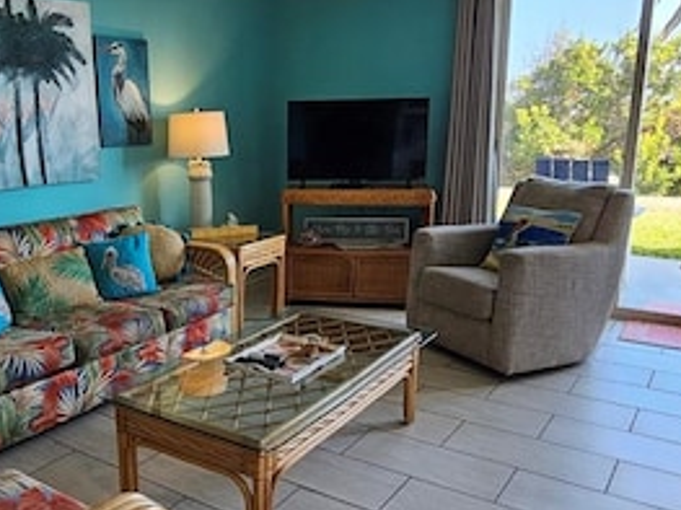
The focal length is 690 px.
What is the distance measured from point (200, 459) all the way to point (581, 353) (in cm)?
232

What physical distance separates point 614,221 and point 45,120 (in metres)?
2.92

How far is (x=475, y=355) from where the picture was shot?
3.53 m

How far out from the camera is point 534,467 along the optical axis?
259cm

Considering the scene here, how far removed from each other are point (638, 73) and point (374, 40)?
5.42 ft

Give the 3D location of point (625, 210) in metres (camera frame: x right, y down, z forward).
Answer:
(1.36, -0.21, 3.72)

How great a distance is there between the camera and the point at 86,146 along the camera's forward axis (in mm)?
3632

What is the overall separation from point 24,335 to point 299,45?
11.0 ft

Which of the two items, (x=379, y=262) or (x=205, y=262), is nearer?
(x=205, y=262)

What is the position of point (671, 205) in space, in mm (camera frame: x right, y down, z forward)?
(1870, -276, 4417)

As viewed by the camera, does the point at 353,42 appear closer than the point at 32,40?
No

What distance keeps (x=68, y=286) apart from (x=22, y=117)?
931 mm

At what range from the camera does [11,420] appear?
7.79 feet

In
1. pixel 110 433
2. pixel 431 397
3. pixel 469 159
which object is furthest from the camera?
pixel 469 159

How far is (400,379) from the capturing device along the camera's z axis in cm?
271

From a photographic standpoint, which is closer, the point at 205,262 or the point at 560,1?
the point at 205,262

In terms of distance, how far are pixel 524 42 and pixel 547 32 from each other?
139 mm

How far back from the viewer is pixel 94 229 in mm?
3397

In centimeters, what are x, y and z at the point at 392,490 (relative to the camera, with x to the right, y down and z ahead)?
(16, 80, 237)

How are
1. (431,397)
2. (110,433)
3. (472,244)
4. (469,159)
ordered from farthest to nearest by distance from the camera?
(469,159) > (472,244) > (431,397) > (110,433)

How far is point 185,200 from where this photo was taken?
453 cm

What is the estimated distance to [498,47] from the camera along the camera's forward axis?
4.64 metres

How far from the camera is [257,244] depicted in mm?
3891
